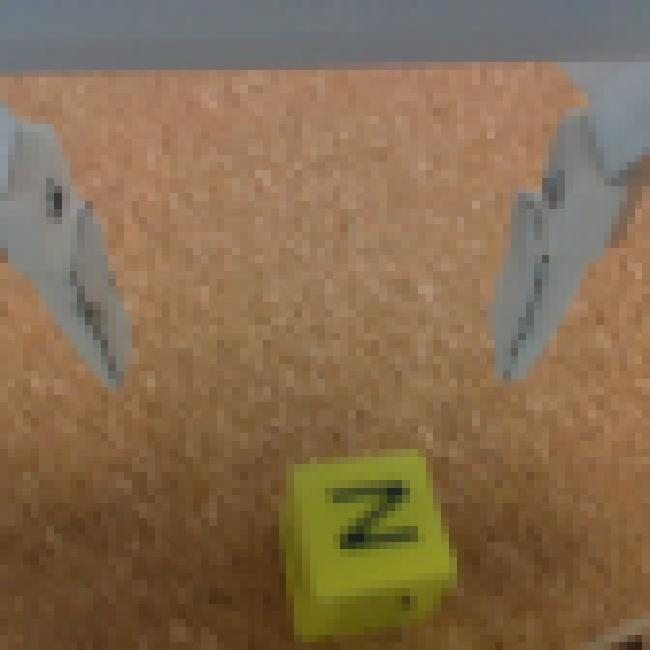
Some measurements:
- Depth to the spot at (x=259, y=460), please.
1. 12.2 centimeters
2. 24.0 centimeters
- 2
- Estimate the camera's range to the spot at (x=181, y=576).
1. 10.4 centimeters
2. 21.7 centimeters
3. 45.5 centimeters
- 2
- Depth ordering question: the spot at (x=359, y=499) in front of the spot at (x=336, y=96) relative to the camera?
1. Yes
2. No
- 1
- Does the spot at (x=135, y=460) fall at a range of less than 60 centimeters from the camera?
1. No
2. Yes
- 2
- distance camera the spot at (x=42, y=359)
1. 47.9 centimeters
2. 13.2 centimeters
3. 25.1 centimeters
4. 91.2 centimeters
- 3
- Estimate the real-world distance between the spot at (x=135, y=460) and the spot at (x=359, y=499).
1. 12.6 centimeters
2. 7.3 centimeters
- 2
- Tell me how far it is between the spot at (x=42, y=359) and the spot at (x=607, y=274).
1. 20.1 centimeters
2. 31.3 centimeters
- 1
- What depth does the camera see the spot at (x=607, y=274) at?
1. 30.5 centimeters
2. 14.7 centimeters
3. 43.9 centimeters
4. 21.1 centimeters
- 1
